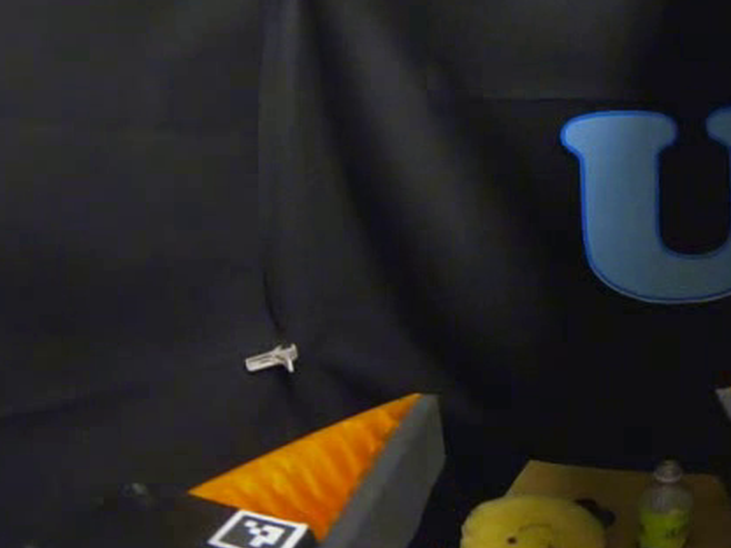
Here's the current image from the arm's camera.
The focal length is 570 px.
Q1. Give me the depth of the surface at [689, 366].
[A] 4 in
[B] 15 in
[C] 28 in
[D] 8 in
A1. C

Q2. How far does the camera sit from the small bottle @ [665, 517]?
[A] 68 in
[B] 38 in
[C] 12 in
[D] 21 in
A2. D

Q3. The surface at [575, 39] vs the surface at [201, 95], which is nearer the lens?
[A] the surface at [201, 95]
[B] the surface at [575, 39]
A3. B

Q4. what depth is the surface at [603, 317] at
[A] 16 in
[B] 30 in
[C] 8 in
[D] 57 in
A4. B

